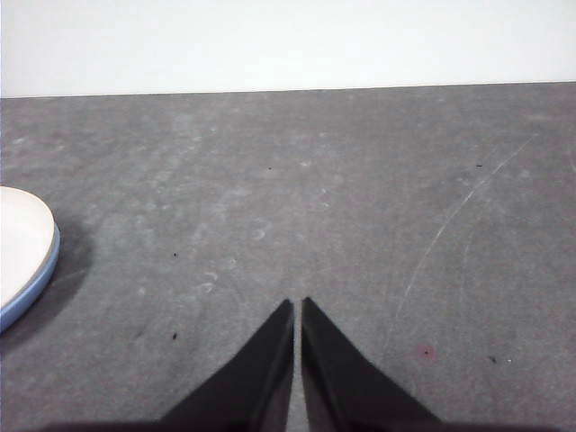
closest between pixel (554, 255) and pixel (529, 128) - Pixel (554, 255).
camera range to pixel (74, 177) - 46.2 cm.
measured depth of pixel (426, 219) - 35.7 cm.
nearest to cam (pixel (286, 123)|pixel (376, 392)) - Pixel (376, 392).
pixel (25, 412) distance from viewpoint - 22.5 cm.
